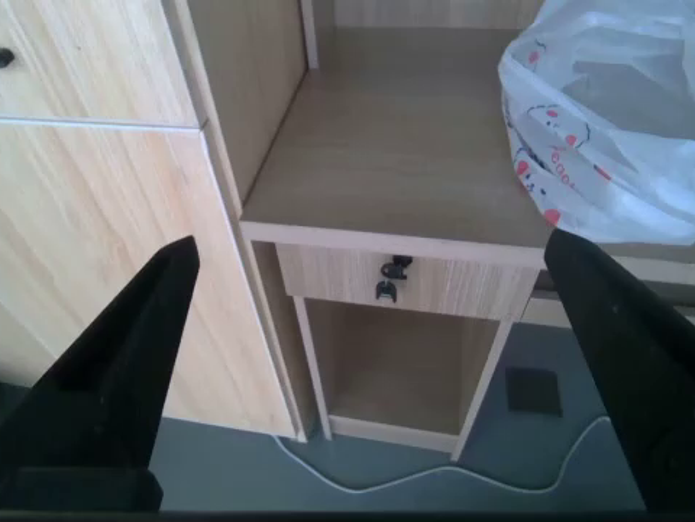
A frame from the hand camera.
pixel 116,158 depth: 465mm
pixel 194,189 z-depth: 479mm
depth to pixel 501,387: 1098mm
